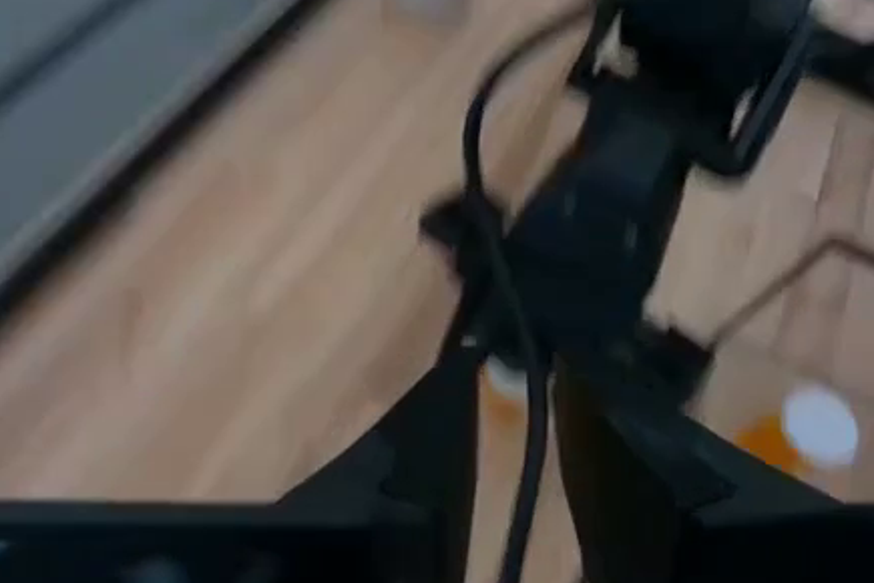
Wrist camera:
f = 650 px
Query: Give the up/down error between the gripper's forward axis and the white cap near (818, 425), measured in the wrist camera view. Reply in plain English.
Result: Around 0.164 meters down, I think.
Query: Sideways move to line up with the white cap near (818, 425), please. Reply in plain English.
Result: Just about 0.201 meters to the right.
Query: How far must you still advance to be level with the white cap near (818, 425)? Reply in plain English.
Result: Around 0.236 meters to go.
